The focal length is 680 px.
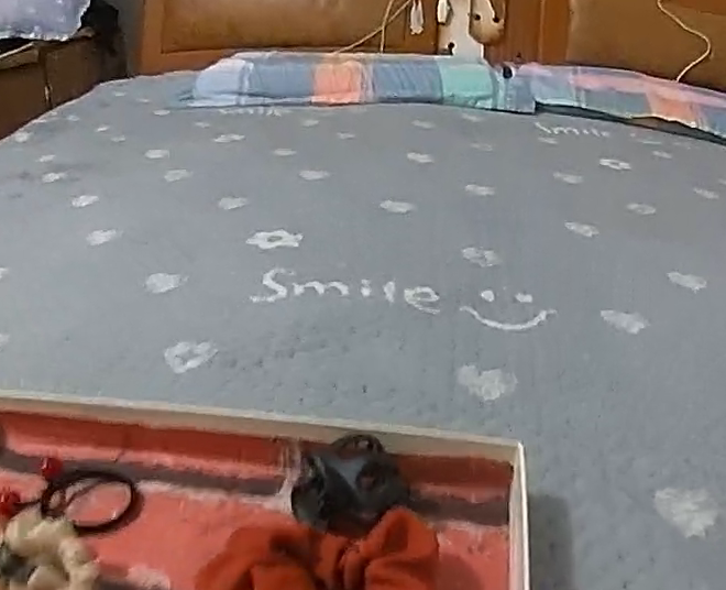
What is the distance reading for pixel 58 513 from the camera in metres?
0.326

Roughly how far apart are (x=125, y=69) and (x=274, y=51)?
482mm

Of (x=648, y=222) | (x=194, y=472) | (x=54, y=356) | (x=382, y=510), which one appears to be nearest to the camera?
(x=382, y=510)

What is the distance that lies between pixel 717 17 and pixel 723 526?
5.225 feet

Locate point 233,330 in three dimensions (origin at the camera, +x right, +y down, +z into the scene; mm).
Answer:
(-96, 25, 500)

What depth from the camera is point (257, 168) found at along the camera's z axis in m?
0.897

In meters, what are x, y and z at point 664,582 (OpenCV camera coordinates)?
(0.149, 0.135, 0.286)

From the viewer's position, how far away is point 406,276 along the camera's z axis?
0.586m

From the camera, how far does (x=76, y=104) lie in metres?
1.436

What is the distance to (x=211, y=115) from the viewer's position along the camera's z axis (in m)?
1.225

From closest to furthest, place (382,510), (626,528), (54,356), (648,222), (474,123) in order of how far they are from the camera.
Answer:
(382,510) < (626,528) < (54,356) < (648,222) < (474,123)

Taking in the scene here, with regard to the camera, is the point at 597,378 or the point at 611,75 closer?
the point at 597,378

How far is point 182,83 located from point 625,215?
3.627ft

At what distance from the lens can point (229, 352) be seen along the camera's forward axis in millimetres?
470

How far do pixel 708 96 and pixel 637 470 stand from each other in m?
1.308

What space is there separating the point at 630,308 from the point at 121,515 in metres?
0.433

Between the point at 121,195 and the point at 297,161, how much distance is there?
0.786 feet

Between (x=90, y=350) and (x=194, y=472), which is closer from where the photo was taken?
(x=194, y=472)

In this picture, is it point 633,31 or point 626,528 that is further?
point 633,31

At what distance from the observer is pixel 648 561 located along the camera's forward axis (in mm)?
299

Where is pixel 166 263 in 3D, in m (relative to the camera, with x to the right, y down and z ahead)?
(-0.183, -0.035, 0.623)

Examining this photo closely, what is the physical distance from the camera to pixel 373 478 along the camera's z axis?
307 mm

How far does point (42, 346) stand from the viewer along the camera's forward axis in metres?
0.496
